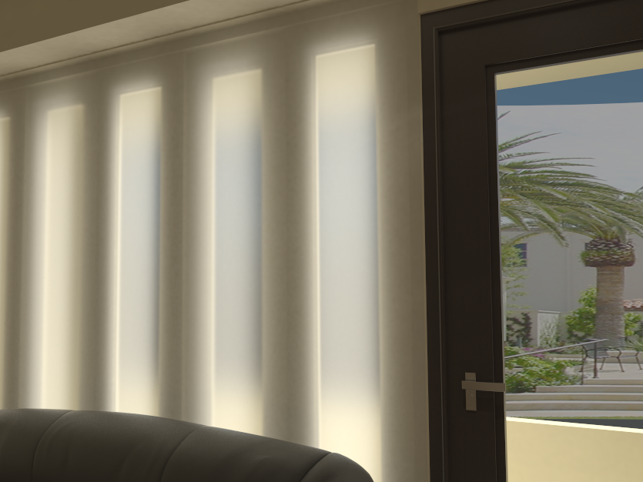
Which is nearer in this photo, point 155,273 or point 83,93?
point 155,273

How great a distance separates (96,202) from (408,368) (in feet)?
5.80

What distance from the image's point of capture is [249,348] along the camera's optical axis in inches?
112

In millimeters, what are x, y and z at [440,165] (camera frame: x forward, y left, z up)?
(2483, -432, 274)

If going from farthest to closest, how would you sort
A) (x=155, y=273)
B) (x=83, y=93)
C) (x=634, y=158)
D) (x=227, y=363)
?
1. (x=83, y=93)
2. (x=155, y=273)
3. (x=227, y=363)
4. (x=634, y=158)

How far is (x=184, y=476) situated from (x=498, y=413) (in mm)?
1135

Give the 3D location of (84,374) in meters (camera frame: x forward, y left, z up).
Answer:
(3.31, 1.15, -0.64)

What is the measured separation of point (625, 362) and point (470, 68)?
114 cm

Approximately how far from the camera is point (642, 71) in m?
2.21

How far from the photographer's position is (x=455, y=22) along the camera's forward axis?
248cm

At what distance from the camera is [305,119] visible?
109 inches

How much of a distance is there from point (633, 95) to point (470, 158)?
56 centimetres

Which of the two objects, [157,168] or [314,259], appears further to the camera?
[157,168]

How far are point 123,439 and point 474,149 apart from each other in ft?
5.71

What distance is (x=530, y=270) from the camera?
2358 mm

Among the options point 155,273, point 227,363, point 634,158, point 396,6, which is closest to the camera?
point 634,158

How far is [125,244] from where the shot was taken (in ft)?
10.6

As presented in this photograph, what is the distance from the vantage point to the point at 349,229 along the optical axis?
2632 mm

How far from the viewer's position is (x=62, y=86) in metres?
3.50

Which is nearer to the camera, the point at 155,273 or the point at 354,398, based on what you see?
the point at 354,398

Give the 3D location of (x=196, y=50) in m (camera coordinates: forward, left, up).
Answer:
(3.06, 0.56, 0.86)

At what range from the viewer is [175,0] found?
2.76 meters

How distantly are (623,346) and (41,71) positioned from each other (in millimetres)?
3070
